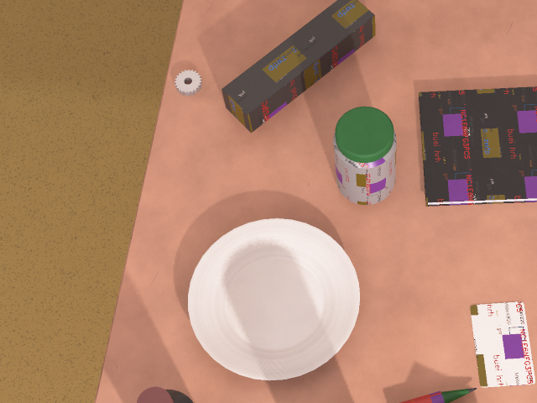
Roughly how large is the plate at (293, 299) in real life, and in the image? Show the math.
Actual span ≈ 17.4 cm
Opposite edges: (188, 299), (359, 299)
Span in pixels = 359 - 188 = 171 px
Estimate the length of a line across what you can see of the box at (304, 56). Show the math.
Actual span ≈ 19.1 cm
Opposite edges: (232, 113), (366, 8)
Span in pixels = √((366 - 232)² + (113 - 8)²) = 170 px
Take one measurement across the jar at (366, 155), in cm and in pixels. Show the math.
Actual span ≈ 6.1 cm
Opposite edges: (334, 155), (395, 155)
Span in pixels = 395 - 334 = 61 px
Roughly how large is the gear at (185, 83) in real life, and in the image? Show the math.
Actual span ≈ 3.1 cm
Opposite edges: (174, 83), (201, 83)
Span in pixels = 201 - 174 = 27 px
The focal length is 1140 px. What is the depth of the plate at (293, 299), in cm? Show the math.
Depth = focal length × actual span / span in pixels = 1140 × 17.4 / 171 = 116.0 cm
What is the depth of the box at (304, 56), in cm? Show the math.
Depth = focal length × actual span / span in pixels = 1140 × 19.1 / 170 = 128.1 cm
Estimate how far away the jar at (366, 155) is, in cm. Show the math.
Depth = focal length × actual span / span in pixels = 1140 × 6.1 / 61 = 114.0 cm
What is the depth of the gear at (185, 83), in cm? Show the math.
Depth = focal length × actual span / span in pixels = 1140 × 3.1 / 27 = 130.9 cm
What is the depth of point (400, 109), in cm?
126.5
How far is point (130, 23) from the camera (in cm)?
226.8
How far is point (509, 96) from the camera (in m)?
1.249
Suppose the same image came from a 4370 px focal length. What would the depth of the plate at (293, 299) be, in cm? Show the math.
Depth = focal length × actual span / span in pixels = 4370 × 17.4 / 171 = 444.7 cm
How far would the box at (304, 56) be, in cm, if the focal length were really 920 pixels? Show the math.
Depth = focal length × actual span / span in pixels = 920 × 19.1 / 170 = 103.4 cm
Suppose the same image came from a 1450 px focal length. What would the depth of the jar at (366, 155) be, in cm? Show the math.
Depth = focal length × actual span / span in pixels = 1450 × 6.1 / 61 = 145.0 cm
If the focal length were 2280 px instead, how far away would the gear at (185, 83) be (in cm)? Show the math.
Depth = focal length × actual span / span in pixels = 2280 × 3.1 / 27 = 261.8 cm
